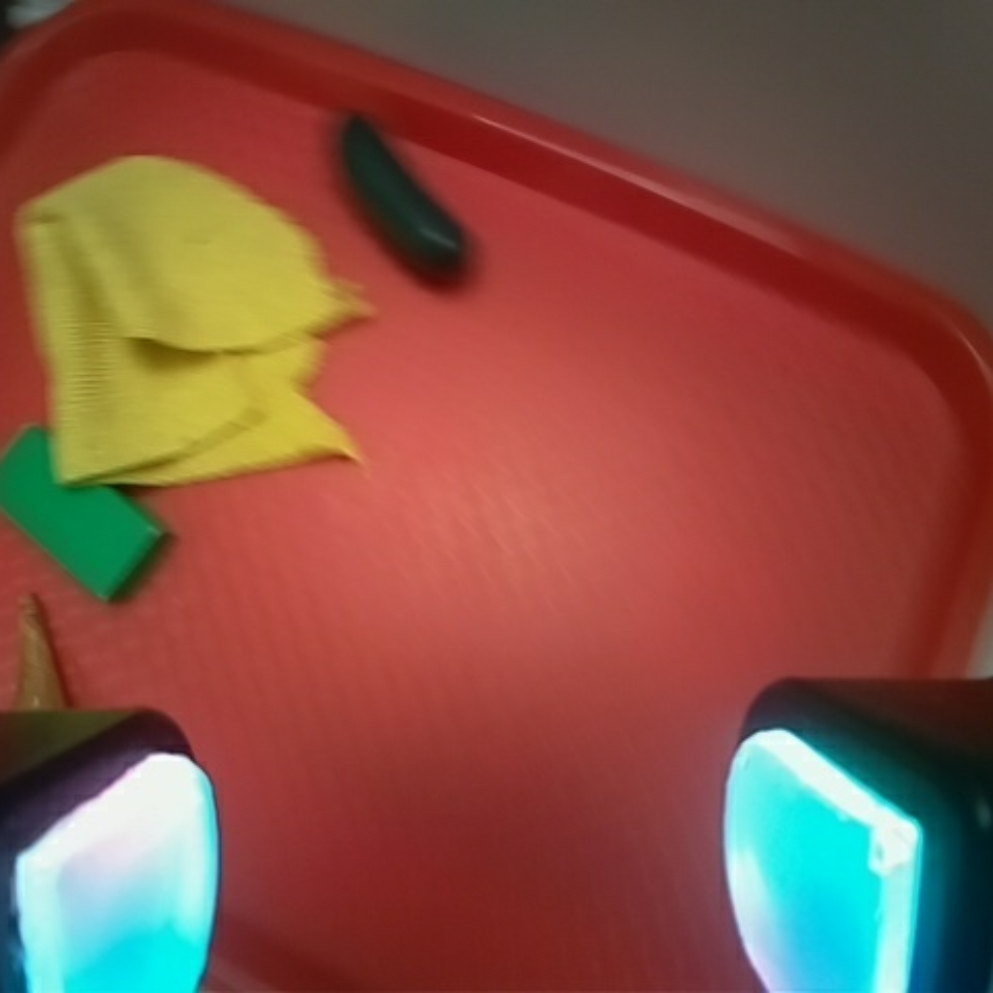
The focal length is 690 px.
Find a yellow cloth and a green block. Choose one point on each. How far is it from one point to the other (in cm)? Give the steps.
Yellow cloth: pixel (172, 319), depth ≈ 23.2 cm
Green block: pixel (75, 512), depth ≈ 22.3 cm
Difference in the image plane ≈ 7.2 cm
Depth difference = 23.2 − 22.3 = 0.9 cm
Distance = √(difference in the image plane² + depth difference²) = √(7.2² + 0.9²) = 7.3 cm
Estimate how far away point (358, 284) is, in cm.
24.1
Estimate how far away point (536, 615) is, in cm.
22.0
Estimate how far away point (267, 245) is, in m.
0.244
